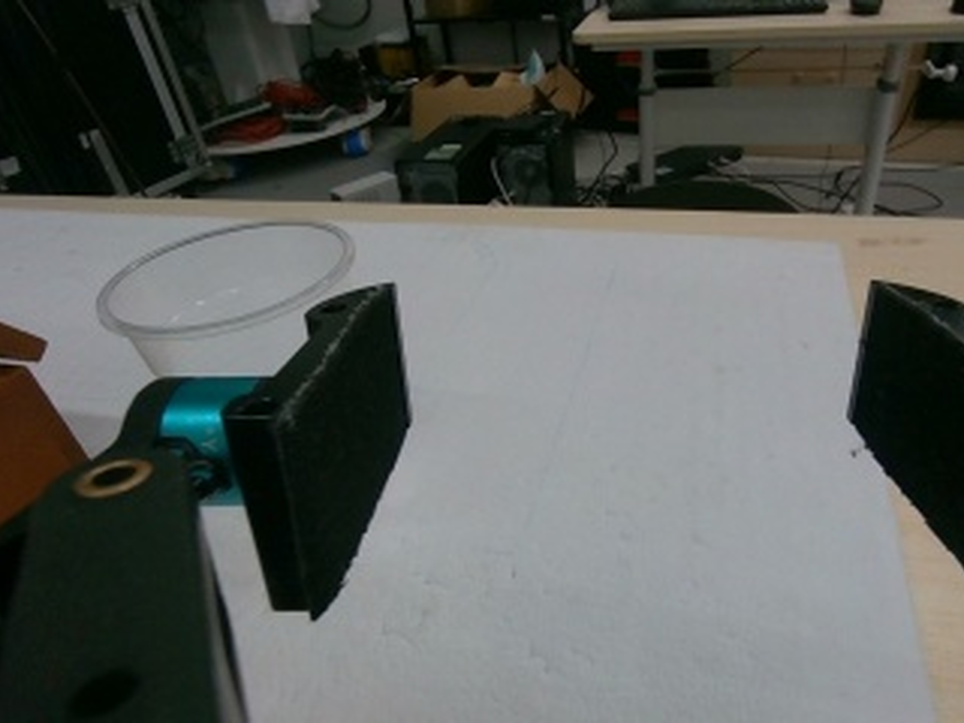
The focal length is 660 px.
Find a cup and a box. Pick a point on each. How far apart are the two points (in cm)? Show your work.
Cup: at (209, 299), depth ≈ 21.4 cm
Box: at (459, 91), depth ≈ 249.5 cm
Gap in the image plane ≈ 106.8 cm
Depth gap = 249.5 - 21.4 = 228.1 cm
Straight-line distance = sqrt(gap in the image plane^2 + depth gap^2) = sqrt(106.8^2 + 228.1^2) = 251.9 cm
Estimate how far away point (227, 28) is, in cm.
255.3
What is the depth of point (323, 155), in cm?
280.3
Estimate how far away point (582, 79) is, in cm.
286.2
